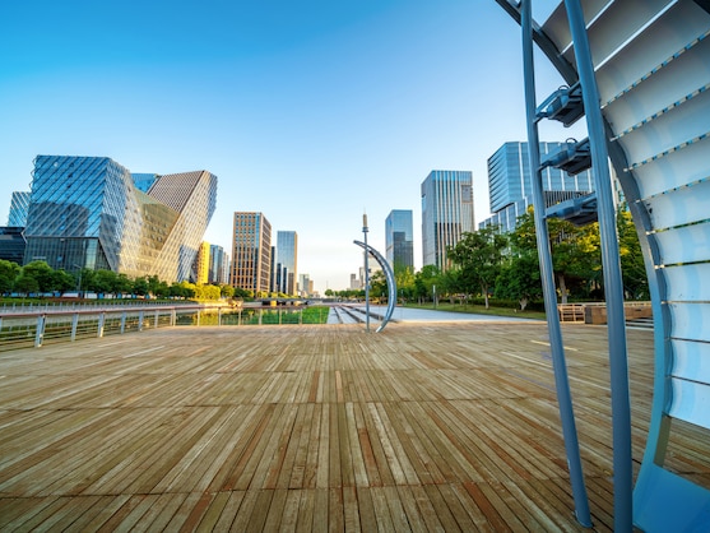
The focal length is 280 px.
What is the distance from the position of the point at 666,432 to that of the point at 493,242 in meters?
33.0

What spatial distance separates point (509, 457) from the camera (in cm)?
258

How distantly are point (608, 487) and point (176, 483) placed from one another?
3.29 meters

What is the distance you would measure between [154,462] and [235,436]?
0.69 m

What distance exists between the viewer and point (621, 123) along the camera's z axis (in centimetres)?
214

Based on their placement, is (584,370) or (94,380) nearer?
(94,380)

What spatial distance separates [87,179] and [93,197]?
480cm

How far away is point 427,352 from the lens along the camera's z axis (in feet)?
24.4

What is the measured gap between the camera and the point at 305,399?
3922mm

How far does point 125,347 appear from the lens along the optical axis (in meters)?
7.70

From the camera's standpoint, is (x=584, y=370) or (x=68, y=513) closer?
(x=68, y=513)

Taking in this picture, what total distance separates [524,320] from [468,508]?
1912cm

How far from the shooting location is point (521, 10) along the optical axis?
224 cm

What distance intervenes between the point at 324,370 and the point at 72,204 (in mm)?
79639

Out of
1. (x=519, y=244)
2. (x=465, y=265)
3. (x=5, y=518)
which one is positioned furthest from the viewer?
(x=465, y=265)

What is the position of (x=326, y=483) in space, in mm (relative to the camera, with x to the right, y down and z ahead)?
(-223, 1672, 2137)

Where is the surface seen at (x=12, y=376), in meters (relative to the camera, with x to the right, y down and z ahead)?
(-6.10, 1.97, 4.77)

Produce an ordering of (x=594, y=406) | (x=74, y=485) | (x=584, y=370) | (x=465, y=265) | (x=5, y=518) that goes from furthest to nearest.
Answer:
(x=465, y=265) → (x=584, y=370) → (x=594, y=406) → (x=74, y=485) → (x=5, y=518)

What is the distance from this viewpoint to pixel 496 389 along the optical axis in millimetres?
4482

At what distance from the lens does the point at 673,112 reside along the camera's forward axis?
1912mm

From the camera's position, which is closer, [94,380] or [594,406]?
[594,406]

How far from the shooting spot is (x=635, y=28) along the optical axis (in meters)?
1.98

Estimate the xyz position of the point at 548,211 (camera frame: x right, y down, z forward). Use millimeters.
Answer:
(1382, -394, 2056)
